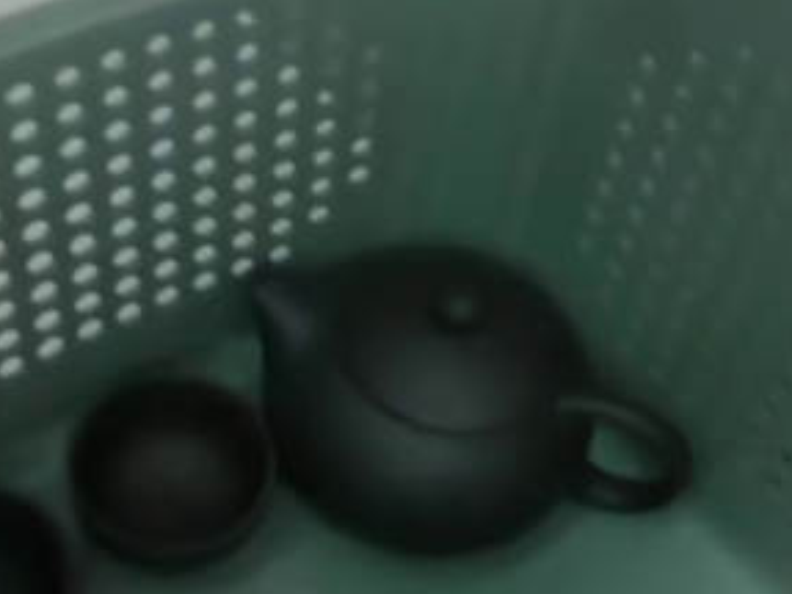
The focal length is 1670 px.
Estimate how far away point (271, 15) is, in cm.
35.4
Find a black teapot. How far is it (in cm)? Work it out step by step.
Location: (434, 401)
Edges: (440, 246), (500, 541)
Size in the image = sqrt((500 - 440)^2 + (541 - 246)^2) = 301 px
True size ≈ 7.4 cm
Distance = focal length * true size / size in the image = 1670 * 7.4 / 301 = 41.1 cm
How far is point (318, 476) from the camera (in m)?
0.40
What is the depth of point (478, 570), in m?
0.41
